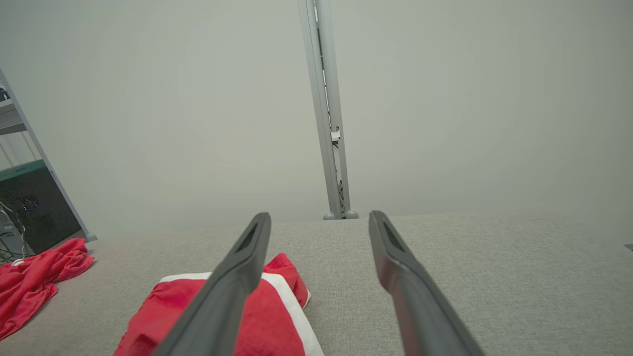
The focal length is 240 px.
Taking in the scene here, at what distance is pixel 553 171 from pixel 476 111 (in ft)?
0.890

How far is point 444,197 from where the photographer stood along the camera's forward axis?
69.7 cm

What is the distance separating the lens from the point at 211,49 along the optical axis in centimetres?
62.6

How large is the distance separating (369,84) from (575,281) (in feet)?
1.810

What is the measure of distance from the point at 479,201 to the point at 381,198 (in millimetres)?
273

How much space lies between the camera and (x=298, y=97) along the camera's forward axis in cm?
64.9

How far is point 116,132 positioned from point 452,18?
3.191ft

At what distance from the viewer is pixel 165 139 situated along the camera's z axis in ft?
2.395

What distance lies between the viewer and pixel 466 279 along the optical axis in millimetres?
275

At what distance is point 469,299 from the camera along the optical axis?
251mm

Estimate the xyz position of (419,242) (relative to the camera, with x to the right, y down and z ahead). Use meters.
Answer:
(0.153, 0.067, 0.358)

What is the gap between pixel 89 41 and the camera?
644 mm

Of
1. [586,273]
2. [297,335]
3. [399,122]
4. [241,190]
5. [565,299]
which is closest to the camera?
[297,335]

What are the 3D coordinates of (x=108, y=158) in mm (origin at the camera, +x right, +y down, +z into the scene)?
(-680, -124, 776)

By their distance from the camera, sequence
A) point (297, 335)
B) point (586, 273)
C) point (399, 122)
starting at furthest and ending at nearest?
point (399, 122)
point (586, 273)
point (297, 335)

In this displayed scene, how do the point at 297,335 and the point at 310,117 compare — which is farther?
the point at 310,117

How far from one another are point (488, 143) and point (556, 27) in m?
0.280

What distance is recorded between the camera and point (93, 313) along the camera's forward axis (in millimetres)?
307

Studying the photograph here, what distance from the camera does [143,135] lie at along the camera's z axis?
28.84 inches

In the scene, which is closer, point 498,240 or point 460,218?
point 498,240

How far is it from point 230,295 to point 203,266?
0.342 metres

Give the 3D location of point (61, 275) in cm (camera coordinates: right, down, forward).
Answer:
(-43.1, 13.3, 39.1)
